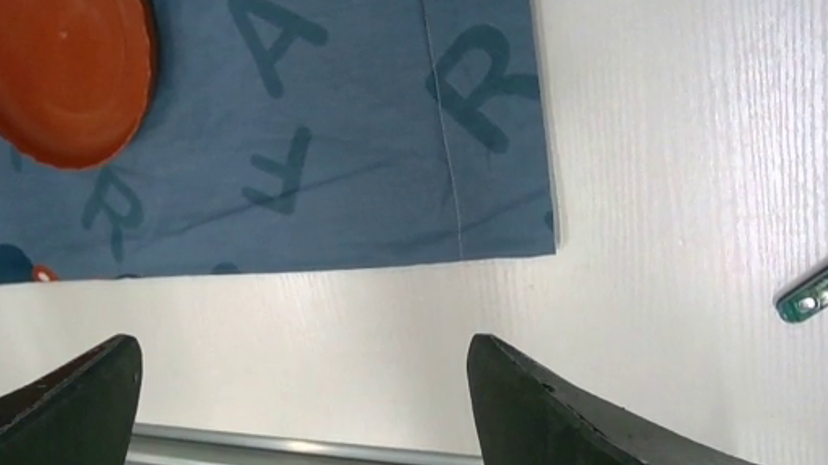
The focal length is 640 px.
In an unaltered print of this photo, which half, right or left, should you tell a friend to check for the part of the orange plate @ (46, 4)?
left
With x increasing rightward, is the step dx from the orange plate @ (46, 4) to the image centre positive?
yes
